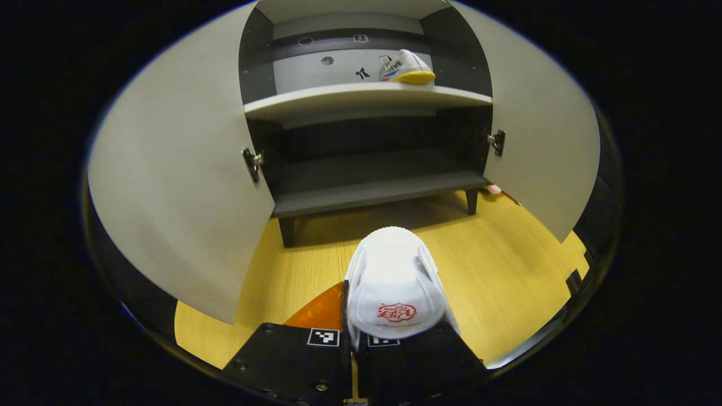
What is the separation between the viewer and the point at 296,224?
1.492 feet

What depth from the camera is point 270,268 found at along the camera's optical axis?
1.097 feet

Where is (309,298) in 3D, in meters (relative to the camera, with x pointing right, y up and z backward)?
(-0.087, -0.194, -0.274)

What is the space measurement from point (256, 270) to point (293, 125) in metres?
0.450

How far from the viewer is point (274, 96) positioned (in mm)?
213

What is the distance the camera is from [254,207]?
0.788 feet

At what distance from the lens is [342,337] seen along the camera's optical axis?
0.062 meters

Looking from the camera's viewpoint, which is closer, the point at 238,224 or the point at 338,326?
the point at 338,326

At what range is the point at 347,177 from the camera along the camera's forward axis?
1.282 feet

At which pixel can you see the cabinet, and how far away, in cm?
(366, 101), 33.0 cm

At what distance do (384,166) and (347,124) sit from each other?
0.668ft

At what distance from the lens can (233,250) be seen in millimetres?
175

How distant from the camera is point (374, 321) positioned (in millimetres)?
76

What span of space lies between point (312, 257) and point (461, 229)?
1.135ft

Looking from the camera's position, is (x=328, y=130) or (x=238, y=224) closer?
(x=238, y=224)

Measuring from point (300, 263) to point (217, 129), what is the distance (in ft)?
1.036

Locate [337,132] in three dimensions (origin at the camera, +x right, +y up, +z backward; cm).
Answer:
(-6.4, 23.9, -50.4)
